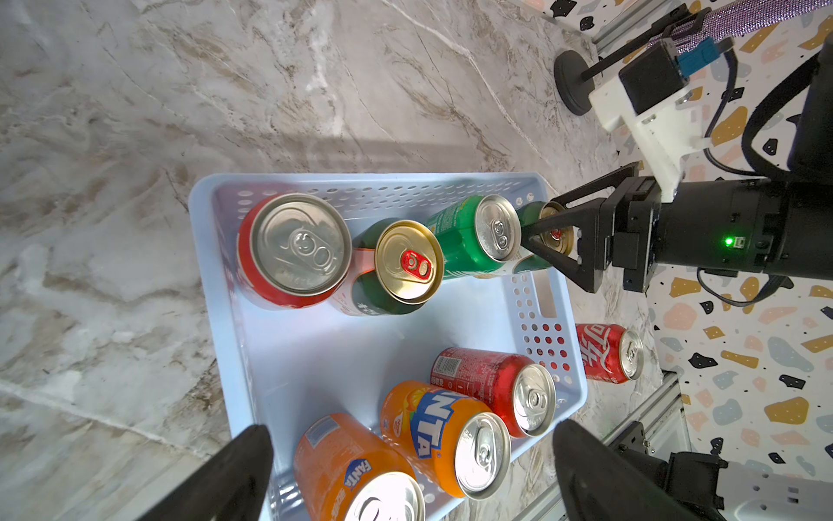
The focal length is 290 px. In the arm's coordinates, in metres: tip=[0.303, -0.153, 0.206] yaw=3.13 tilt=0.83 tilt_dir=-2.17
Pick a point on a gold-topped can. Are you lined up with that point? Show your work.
Gold-topped can: pixel (397, 266)
Where the gripper would land, going straight down: (297, 371)
Gap right in the picture ≈ 0.036 m
Gap up in the picture ≈ 0.070 m
Picture right, in the arm's axes = (cos(yaw), sin(yaw)) = (cos(3.13), sin(3.13)) = (-1.000, 0.012)
Picture up, in the arm's axes = (-sin(yaw), cos(yaw)) = (-0.012, -1.000)
Move = gap right × picture right + gap up × picture up = 0.036 × (-1.000, 0.012) + 0.070 × (-0.012, -1.000) = (-0.037, -0.070) m
Target = tip + move = (0.303, -0.153) + (-0.037, -0.070) = (0.266, -0.223) m
Length of the move = √((-0.037)² + (-0.070)²) = 0.079 m
Lined up (within 0.02 m)? 0.079 ≥ 0.02, so no
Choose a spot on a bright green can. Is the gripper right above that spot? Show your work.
Bright green can: pixel (475, 229)
Where the gripper would land, going straight down: (297, 371)
Gap right in the picture ≈ 0.104 m
Gap up in the picture ≈ 0.106 m
Picture right, in the arm's axes = (cos(yaw), sin(yaw)) = (cos(3.13), sin(3.13)) = (-1.000, 0.012)
Picture up, in the arm's axes = (-sin(yaw), cos(yaw)) = (-0.012, -1.000)
Move = gap right × picture right + gap up × picture up = 0.104 × (-1.000, 0.012) + 0.106 × (-0.012, -1.000) = (-0.105, -0.105) m
Target = tip + move = (0.303, -0.153) + (-0.105, -0.105) = (0.198, -0.258) m
Length of the move = √((-0.105)² + (-0.105)²) = 0.148 m
Lined up (within 0.02 m)? 0.148 ≥ 0.02, so no
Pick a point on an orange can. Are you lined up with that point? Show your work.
Orange can: pixel (444, 429)
Where the gripper would land, going straight down: (297, 371)
Gap right in the picture ≈ 0.083 m
Gap up in the picture ≈ -0.032 m
Picture right, in the arm's axes = (cos(yaw), sin(yaw)) = (cos(3.13), sin(3.13)) = (-1.000, 0.012)
Picture up, in the arm's axes = (-sin(yaw), cos(yaw)) = (-0.012, -1.000)
Move = gap right × picture right + gap up × picture up = 0.083 × (-1.000, 0.012) + (-0.032) × (-0.012, -1.000) = (-0.083, 0.033) m
Target = tip + move = (0.303, -0.153) + (-0.083, 0.033) = (0.220, -0.120) m
Length of the move = √((-0.083)² + 0.033²) = 0.089 m
Lined up (within 0.02 m)? 0.089 ≥ 0.02, so no
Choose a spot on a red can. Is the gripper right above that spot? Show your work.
Red can: pixel (611, 346)
Where the gripper would land, going straight down: (297, 371)
Gap right in the picture ≈ 0.317 m
Gap up in the picture ≈ 0.017 m
Picture right, in the arm's axes = (cos(yaw), sin(yaw)) = (cos(3.13), sin(3.13)) = (-1.000, 0.012)
Picture up, in the arm's axes = (-sin(yaw), cos(yaw)) = (-0.012, -1.000)
Move = gap right × picture right + gap up × picture up = 0.317 × (-1.000, 0.012) + 0.017 × (-0.012, -1.000) = (-0.317, -0.013) m
Target = tip + move = (0.303, -0.153) + (-0.317, -0.013) = (-0.014, -0.166) m
Length of the move = √((-0.317)² + (-0.013)²) = 0.317 m
Lined up (within 0.02 m)? 0.317 ≥ 0.02, so no
